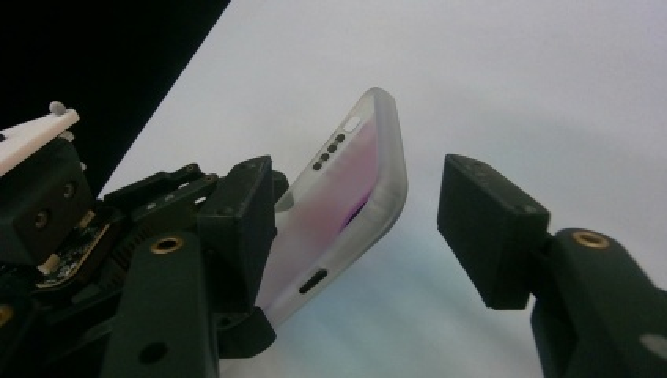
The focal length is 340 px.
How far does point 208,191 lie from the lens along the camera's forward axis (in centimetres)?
18.5

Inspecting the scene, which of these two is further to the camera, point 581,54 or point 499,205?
point 581,54

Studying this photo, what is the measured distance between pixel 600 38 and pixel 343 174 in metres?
0.167

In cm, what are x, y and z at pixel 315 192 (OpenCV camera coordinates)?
(-0.8, 0.2, 16.6)

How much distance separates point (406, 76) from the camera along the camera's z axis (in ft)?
0.822

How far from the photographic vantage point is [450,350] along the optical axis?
17.0cm

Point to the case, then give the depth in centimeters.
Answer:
(354,181), 13.6 centimeters

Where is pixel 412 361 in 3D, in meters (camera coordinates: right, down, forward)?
(0.042, 0.090, 0.177)

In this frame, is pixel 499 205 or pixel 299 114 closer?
pixel 499 205

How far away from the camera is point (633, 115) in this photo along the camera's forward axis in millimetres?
166

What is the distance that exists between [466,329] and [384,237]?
2.68 inches

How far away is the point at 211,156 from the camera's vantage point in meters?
0.344

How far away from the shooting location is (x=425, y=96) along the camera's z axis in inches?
9.25

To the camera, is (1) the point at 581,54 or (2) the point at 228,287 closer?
(2) the point at 228,287

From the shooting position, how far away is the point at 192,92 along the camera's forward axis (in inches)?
16.22

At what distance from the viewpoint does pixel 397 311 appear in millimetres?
192

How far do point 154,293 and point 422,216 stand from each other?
16.6cm

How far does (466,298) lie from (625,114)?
120 millimetres
